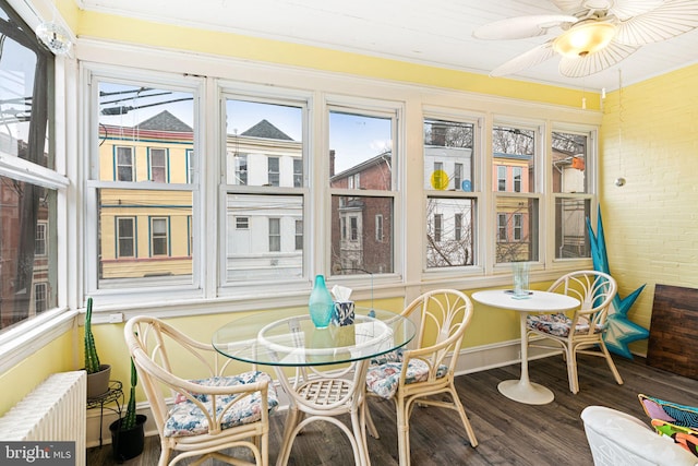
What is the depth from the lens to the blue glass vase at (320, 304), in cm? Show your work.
Edge pixels: (321, 274), (320, 328)
Actual size parallel to the image plane ≈ 30.1 cm
Size in the image = √((321 - 320)² + (328 - 274)²) = 54 px
Focal length ≈ 360 px
Depth = focal length · actual size / size in the image = 360 · 30.1 / 54 = 200.7 cm
